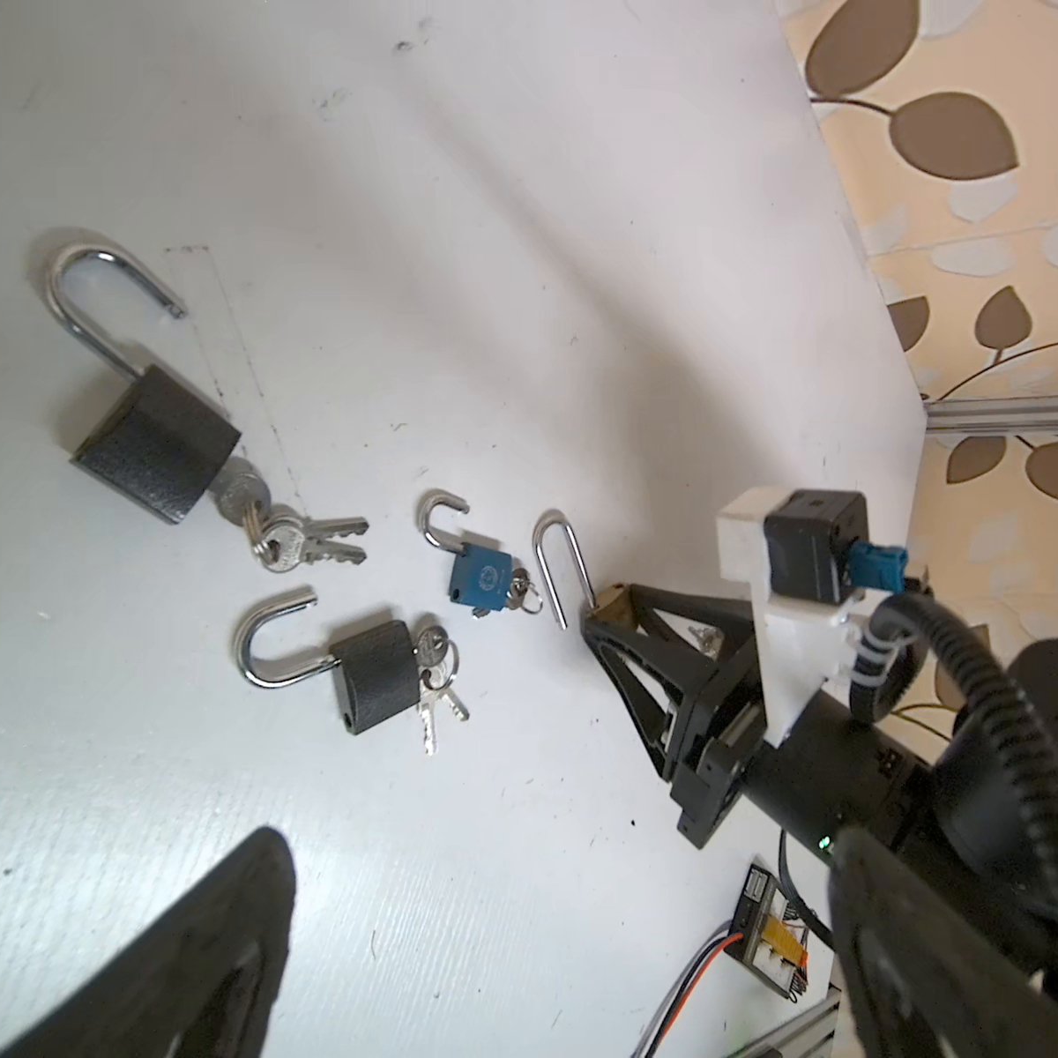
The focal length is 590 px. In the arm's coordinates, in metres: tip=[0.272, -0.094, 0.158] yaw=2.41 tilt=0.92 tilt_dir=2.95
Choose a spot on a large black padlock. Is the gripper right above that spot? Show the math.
Large black padlock: pixel (154, 452)
Spot straight below the gripper: (221, 683)
Offset right in the picture ≈ -0.020 m
Offset up in the picture ≈ 0.068 m
Picture right, in the arm's axes = (cos(yaw), sin(yaw)) = (cos(2.41), sin(2.41)) = (-0.744, 0.668)
Picture up, in the arm's axes = (-sin(yaw), cos(yaw)) = (-0.668, -0.744)
Move = offset right * picture right + offset up * picture up = -0.020 * (-0.744, 0.668) + 0.068 * (-0.668, -0.744) = (-0.031, -0.064) m
Target = tip + move = (0.272, -0.094) + (-0.031, -0.064) = (0.241, -0.158) m
Length of the move = sqrt((-0.031)^2 + (-0.064)^2) = 0.071 m
Lined up (within 0.02 m)? 0.071 >= 0.02, so no
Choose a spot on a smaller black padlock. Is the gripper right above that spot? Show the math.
Smaller black padlock: pixel (375, 673)
Spot straight below the gripper: (221, 683)
Offset right in the picture ≈ 0.047 m
Offset up in the picture ≈ -0.004 m
Picture right, in the arm's axes = (cos(yaw), sin(yaw)) = (cos(2.41), sin(2.41)) = (-0.744, 0.668)
Picture up, in the arm's axes = (-sin(yaw), cos(yaw)) = (-0.668, -0.744)
Move = offset right * picture right + offset up * picture up = 0.047 * (-0.744, 0.668) + (-0.004) * (-0.668, -0.744) = (-0.032, 0.034) m
Target = tip + move = (0.272, -0.094) + (-0.032, 0.034) = (0.240, -0.060) m
Length of the move = sqrt((-0.032)^2 + 0.034^2) = 0.047 m
Lined up (within 0.02 m)? 0.047 >= 0.02, so no
